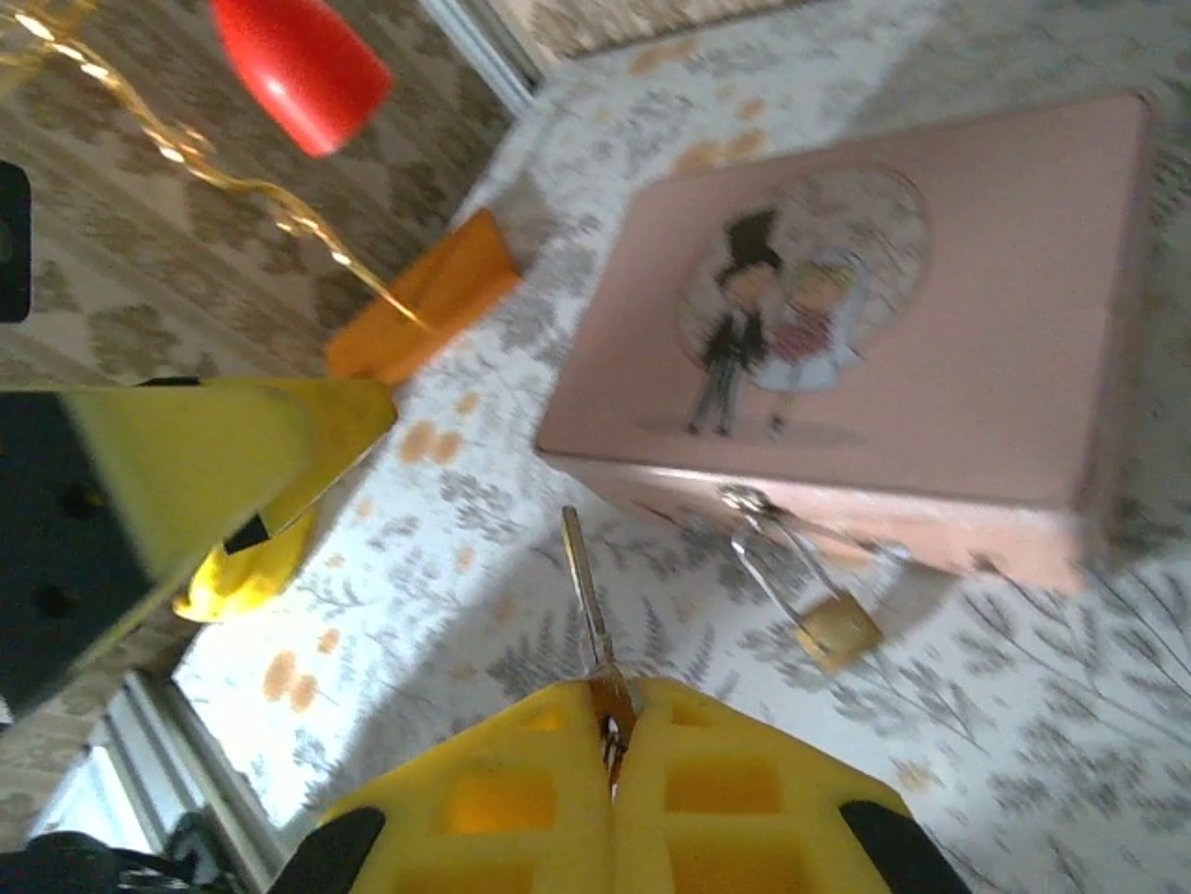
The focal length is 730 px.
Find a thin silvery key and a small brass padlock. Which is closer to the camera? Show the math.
Thin silvery key: pixel (615, 703), depth ≈ 8.3 cm
Small brass padlock: pixel (838, 632), depth ≈ 30.4 cm
Depths: 8.3 < 30.4
Answer: thin silvery key
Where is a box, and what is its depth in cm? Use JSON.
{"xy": [875, 334], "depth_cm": 28.3}
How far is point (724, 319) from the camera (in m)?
0.333
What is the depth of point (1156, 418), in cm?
29.1
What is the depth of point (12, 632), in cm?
12.1
